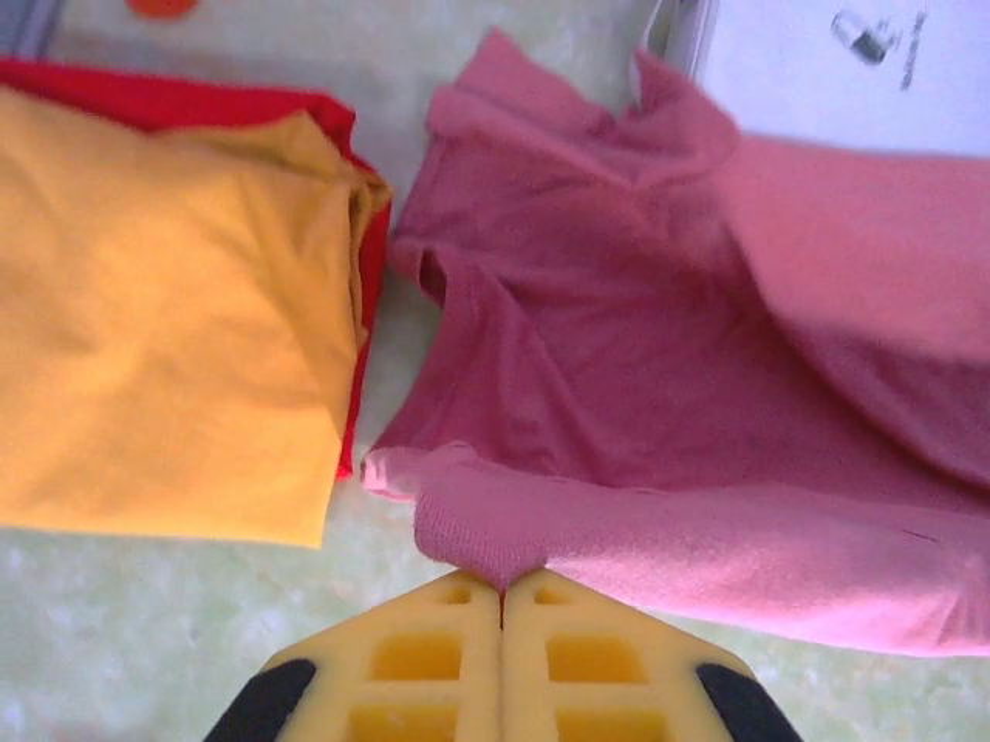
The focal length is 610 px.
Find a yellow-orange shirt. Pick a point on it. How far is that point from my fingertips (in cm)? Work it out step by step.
Where the fingertips would meet: at (502, 560), depth ≈ 9.5 cm
Yellow-orange shirt: at (157, 356), depth ≈ 30.4 cm
Ahead = object depth − fingertip depth = 30.4 − 9.5 = 20.9 cm
Right of the fingertips ≈ -17.1 cm
Down from the fingertips ≈ -3.7 cm
Straight-line distance = √(ahead² + right² + down²) = √(20.9² + (-17.1)² + (-3.7)²) = 27.3 cm
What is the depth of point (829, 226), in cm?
35.8
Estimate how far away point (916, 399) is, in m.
0.416
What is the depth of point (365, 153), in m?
0.418
